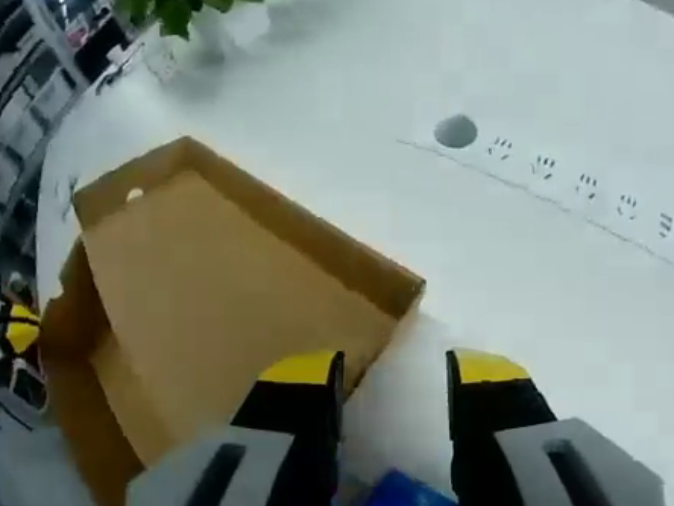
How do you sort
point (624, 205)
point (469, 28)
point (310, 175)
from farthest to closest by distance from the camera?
1. point (469, 28)
2. point (310, 175)
3. point (624, 205)

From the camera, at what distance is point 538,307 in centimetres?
18.6

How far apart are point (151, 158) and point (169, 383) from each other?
0.232 meters

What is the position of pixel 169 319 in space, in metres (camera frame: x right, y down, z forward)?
(-0.127, 0.053, 0.214)

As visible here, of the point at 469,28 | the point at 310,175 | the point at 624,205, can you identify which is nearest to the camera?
the point at 624,205

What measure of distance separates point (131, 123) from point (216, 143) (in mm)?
347

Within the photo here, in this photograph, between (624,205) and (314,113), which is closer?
(624,205)

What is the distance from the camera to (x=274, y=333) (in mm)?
203

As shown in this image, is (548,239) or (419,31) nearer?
(548,239)

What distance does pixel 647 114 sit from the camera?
0.195m

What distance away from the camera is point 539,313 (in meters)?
0.184

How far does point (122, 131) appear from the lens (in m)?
0.539

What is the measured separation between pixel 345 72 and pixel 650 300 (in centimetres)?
40.6

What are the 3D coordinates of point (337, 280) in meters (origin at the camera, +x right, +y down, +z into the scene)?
(0.000, 0.020, 0.229)

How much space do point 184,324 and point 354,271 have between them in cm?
13.0

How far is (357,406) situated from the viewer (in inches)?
8.04

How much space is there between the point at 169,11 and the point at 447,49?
391 mm

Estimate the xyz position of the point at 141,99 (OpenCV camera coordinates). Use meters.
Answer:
(-0.468, -0.324, 0.575)

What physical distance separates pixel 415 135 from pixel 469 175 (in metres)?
0.069

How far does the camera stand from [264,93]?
391 millimetres

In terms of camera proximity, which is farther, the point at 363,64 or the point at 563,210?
the point at 363,64

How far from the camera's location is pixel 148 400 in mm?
165

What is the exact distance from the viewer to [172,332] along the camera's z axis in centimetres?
20.7
